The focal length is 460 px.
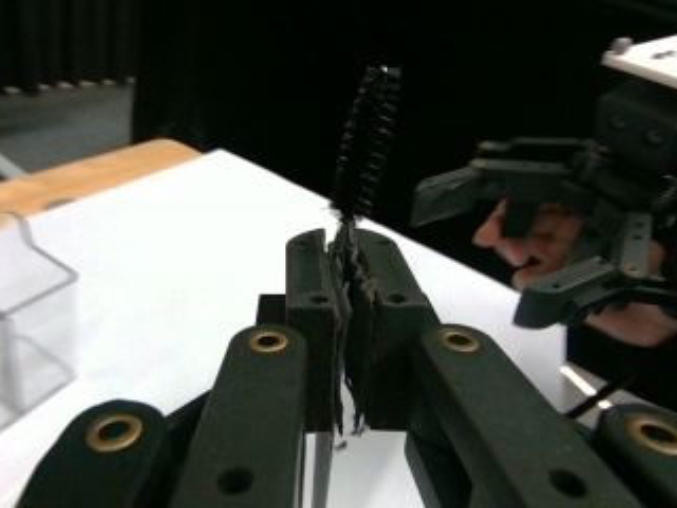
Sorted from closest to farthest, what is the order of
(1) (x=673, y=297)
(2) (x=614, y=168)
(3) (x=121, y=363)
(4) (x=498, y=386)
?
(4) (x=498, y=386) → (1) (x=673, y=297) → (2) (x=614, y=168) → (3) (x=121, y=363)

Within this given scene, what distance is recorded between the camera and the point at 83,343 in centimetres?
31.3

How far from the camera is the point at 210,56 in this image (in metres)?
1.369

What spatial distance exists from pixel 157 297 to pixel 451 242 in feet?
2.917

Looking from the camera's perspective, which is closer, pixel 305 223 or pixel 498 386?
pixel 498 386

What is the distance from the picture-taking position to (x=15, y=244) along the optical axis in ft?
0.827

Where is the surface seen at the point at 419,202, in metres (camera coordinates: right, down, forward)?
(0.044, -0.028, 0.255)

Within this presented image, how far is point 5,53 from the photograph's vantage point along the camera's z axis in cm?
182.5

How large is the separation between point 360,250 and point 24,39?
241.3 centimetres

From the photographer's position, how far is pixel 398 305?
0.077 meters

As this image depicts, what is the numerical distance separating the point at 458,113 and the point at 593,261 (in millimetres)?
966

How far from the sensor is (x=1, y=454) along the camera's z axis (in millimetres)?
238

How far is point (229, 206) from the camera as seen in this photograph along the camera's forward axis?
1.743ft

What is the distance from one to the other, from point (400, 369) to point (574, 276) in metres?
0.143

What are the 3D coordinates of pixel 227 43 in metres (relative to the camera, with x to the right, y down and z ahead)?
(-0.327, -0.618, 1.319)

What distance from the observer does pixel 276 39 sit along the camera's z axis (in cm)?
123.7

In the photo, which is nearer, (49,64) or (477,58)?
(477,58)
